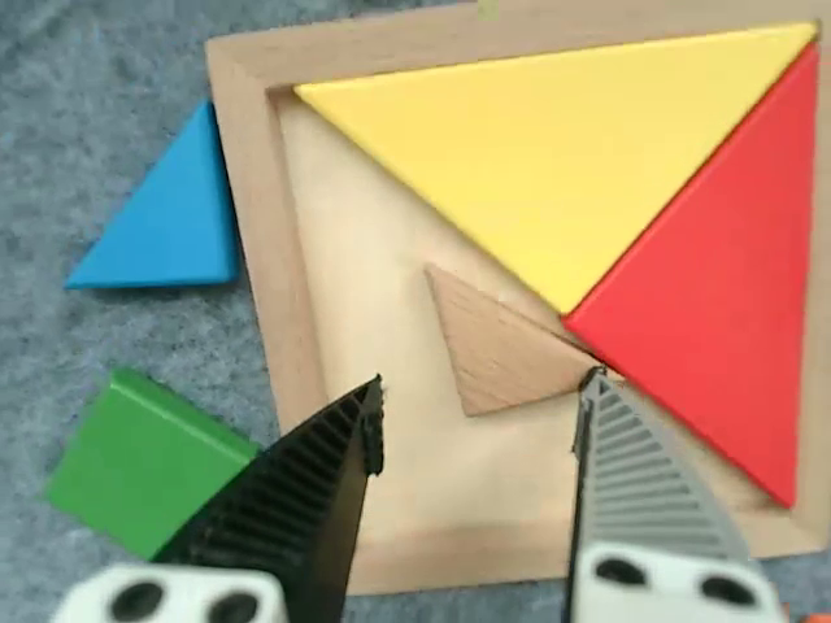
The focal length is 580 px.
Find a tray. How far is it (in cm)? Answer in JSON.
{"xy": [388, 51], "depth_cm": 10.7}
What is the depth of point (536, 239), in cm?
11.5
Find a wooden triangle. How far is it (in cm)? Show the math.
Pixel: (499, 349)
Edge pixels: (462, 407), (515, 310)
Size in pixels = √((515 − 462)² + (407 − 310)²) = 111 px
Real size ≈ 2.5 cm
Distance from the camera = focal length × real size / size in pixels = 580 × 2.5 / 111 = 13.1 cm
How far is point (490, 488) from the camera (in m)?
0.136
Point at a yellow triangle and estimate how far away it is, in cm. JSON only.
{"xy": [560, 142], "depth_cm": 11.0}
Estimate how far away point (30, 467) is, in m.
0.139
